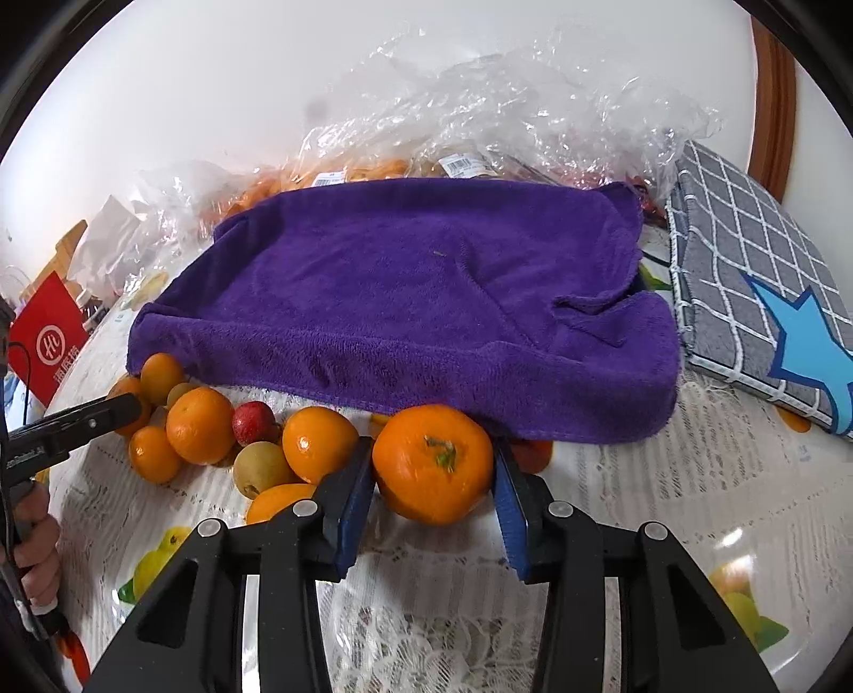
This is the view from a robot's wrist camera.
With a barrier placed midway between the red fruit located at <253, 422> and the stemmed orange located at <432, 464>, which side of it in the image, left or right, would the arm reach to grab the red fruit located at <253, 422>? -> left
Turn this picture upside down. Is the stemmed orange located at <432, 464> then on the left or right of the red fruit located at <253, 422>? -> left
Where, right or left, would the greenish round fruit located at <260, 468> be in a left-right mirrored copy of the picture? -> right
